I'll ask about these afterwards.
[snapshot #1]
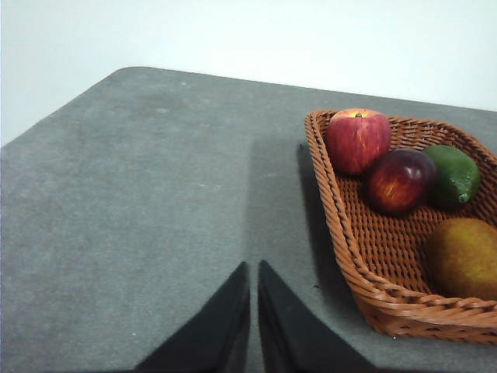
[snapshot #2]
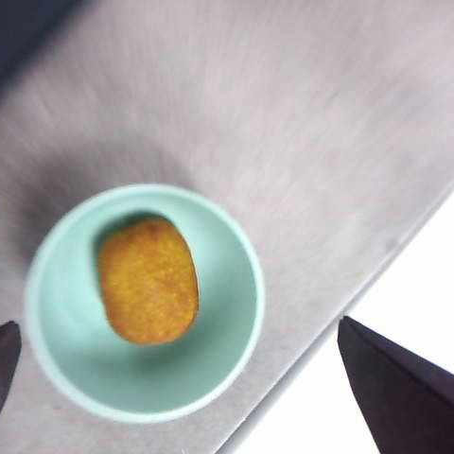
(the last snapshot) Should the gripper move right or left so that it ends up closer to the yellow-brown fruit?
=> left
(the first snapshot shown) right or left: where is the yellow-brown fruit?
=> right
